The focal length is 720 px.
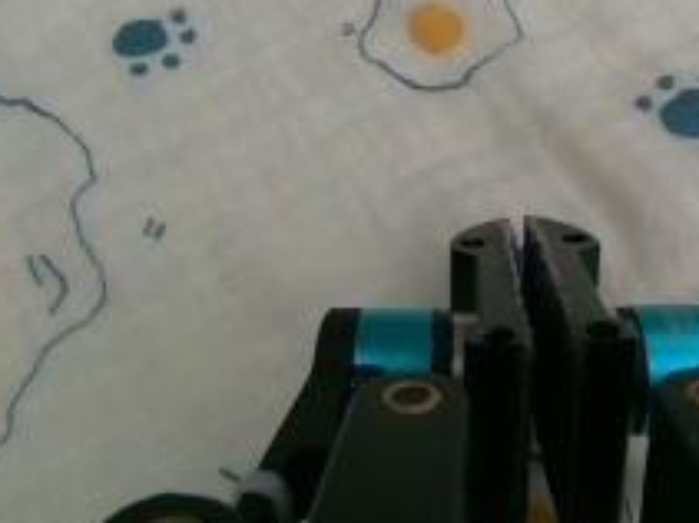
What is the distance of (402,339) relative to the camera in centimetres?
8.2

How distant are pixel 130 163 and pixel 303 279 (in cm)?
4.0

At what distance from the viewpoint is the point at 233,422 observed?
11.3 centimetres

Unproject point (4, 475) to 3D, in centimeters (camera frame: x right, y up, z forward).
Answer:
(-5.1, -3.2, 11.6)

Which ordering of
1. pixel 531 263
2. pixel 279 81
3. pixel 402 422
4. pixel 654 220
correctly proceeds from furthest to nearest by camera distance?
1. pixel 279 81
2. pixel 654 220
3. pixel 531 263
4. pixel 402 422

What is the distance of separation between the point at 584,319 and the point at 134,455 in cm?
7.3

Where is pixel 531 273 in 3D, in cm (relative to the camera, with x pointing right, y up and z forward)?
(2.4, -0.1, 9.2)

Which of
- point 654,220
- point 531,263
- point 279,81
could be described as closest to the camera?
point 531,263

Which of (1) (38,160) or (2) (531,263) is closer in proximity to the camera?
(2) (531,263)

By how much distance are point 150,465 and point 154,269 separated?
1.26 inches

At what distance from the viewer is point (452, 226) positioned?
0.389 ft

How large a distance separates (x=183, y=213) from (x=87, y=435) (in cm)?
3.9

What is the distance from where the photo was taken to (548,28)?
13.1 centimetres

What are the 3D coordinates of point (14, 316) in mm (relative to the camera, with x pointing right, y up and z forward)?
(-55, -9, 127)

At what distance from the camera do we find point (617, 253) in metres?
0.112

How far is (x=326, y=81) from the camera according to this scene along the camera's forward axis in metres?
0.134

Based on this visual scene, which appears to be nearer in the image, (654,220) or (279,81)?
(654,220)

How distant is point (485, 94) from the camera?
0.127 meters

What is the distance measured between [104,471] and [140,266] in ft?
0.109

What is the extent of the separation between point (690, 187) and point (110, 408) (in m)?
0.100

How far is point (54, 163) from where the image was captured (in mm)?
137

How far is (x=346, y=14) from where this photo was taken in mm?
140

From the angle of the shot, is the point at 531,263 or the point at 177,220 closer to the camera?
the point at 531,263
